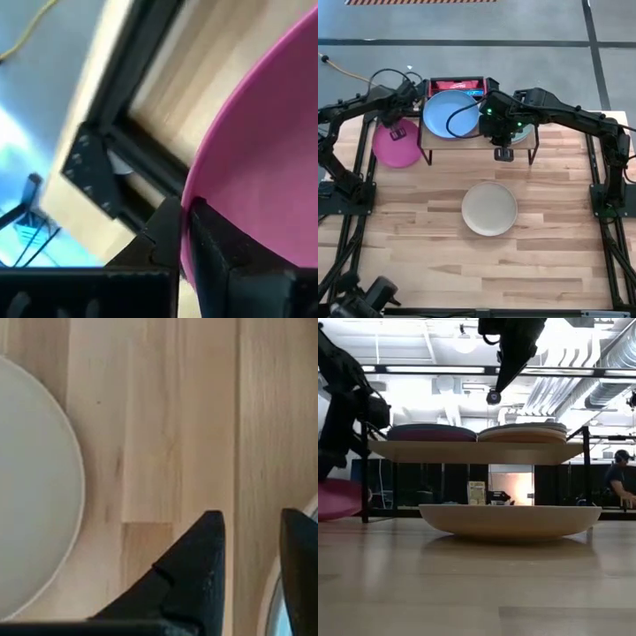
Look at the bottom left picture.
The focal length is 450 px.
Is it the surface at (x=165, y=500) or the surface at (x=131, y=615) that's closer to the camera?
Answer:
surface at (x=131, y=615)
What's the depth of the surface at (x=7, y=492) in this frame? (Unit: mm)
Answer:
339
Find the distance between the surface at (x=29, y=392) and the camera. (Unit: mm)
Answer:
323
